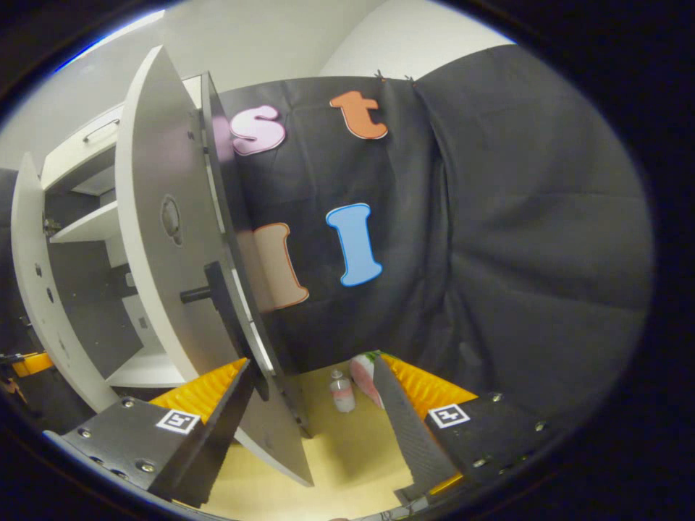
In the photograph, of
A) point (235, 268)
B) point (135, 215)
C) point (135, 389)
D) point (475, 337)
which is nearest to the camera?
point (135, 215)

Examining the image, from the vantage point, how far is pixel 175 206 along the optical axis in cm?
14.5

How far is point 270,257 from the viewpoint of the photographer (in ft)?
1.922

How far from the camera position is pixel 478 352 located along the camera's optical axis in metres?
0.650

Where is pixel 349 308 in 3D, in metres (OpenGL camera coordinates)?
(0.008, -0.159, -0.670)

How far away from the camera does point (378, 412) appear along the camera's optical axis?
1.651 ft

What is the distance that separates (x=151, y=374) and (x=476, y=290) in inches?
38.41

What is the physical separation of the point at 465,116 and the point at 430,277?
562 millimetres

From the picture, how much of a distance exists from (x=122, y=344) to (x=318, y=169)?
0.858 metres

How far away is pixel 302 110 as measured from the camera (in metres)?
0.552

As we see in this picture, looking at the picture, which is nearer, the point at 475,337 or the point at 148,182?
the point at 148,182

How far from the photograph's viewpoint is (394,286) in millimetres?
670

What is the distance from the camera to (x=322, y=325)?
664mm

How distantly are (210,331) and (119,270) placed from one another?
0.719m

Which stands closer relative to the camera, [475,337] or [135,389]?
[135,389]

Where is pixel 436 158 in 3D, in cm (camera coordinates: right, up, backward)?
(27.9, 34.5, -60.9)

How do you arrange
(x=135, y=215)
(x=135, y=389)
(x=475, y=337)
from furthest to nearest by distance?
(x=475, y=337)
(x=135, y=389)
(x=135, y=215)

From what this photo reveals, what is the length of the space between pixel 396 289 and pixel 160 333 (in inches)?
24.83

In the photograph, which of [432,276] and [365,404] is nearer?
[365,404]

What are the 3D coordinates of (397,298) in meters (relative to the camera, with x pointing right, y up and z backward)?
(0.154, -0.128, -0.685)

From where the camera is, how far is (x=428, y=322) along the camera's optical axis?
75.4 centimetres

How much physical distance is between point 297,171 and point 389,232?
0.312 meters

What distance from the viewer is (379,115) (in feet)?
1.910
